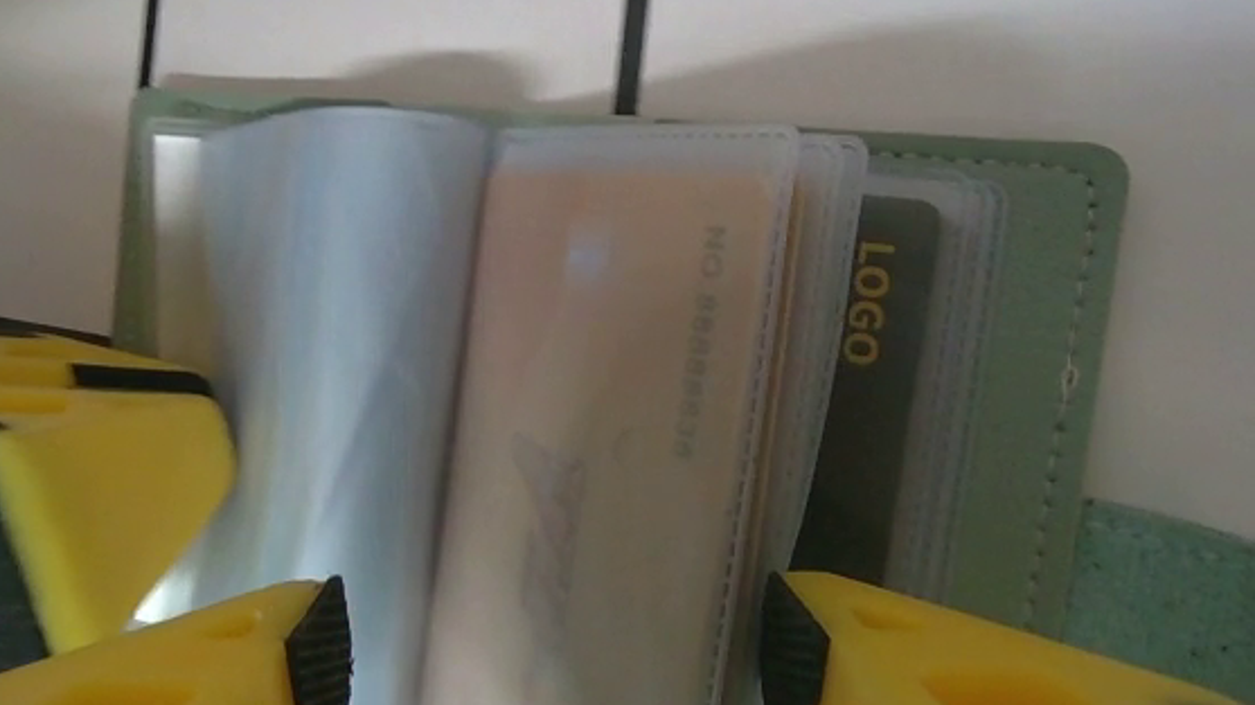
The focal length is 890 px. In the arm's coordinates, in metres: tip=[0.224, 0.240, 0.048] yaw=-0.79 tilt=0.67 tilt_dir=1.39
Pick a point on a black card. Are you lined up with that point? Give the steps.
Black card: at (868, 402)
Spot straight below the gripper: (595, 596)
Error right in the image: about 0.029 m
Error up in the image: about 0.021 m
Image right, in the arm's axes = (cos(yaw), sin(yaw)) = (cos(-0.79), sin(-0.79)) = (0.704, -0.710)
Image up, in the arm's axes = (-sin(yaw), cos(yaw)) = (0.710, 0.704)
Move = error right * image right + error up * image up = 0.029 * (0.704, -0.710) + 0.021 * (0.710, 0.704) = (0.035, -0.006) m
New position = tip + move = (0.224, 0.240) + (0.035, -0.006) = (0.259, 0.234) m
Length of the move = sqrt(0.035^2 + (-0.006)^2) = 0.036 m
Lined up (within 0.02 m)? 0.036 >= 0.02, so no
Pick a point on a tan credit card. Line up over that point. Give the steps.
Tan credit card: at (602, 422)
Spot straight below the gripper: (595, 596)
Error right in the image: about 0.000 m
Error up in the image: about 0.020 m
Image right, in the arm's axes = (cos(yaw), sin(yaw)) = (cos(-0.79), sin(-0.79)) = (0.704, -0.710)
Image up, in the arm's axes = (-sin(yaw), cos(yaw)) = (0.710, 0.704)
Move = error right * image right + error up * image up = 0.000 * (0.704, -0.710) + 0.020 * (0.710, 0.704) = (0.014, 0.014) m
New position = tip + move = (0.224, 0.240) + (0.014, 0.014) = (0.238, 0.254) m
Length of the move = sqrt(0.014^2 + 0.014^2) = 0.01980 m
Lined up before the move (within 0.02 m)? 0.01980 < 0.02, so yes
